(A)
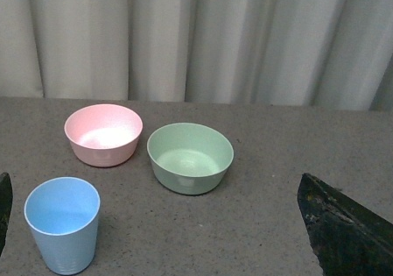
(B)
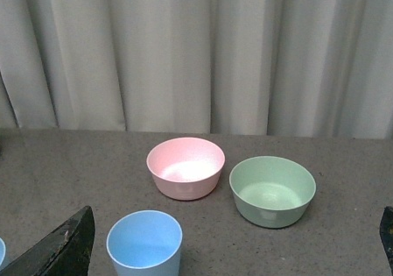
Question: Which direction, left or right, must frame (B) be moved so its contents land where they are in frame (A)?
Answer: left

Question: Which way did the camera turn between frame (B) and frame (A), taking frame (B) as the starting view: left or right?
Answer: right

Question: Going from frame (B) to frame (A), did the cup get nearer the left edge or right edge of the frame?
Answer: left edge

